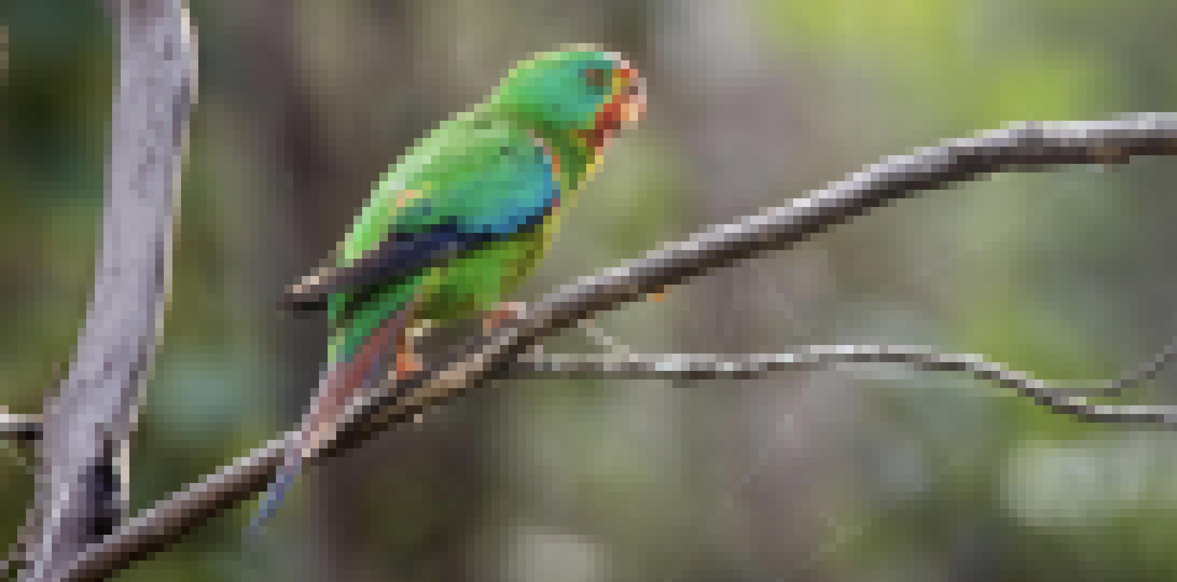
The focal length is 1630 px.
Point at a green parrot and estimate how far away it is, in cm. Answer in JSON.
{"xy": [459, 223], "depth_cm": 63.2}
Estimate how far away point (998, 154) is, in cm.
54.5
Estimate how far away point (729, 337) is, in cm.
78.8
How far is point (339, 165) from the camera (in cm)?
78.7
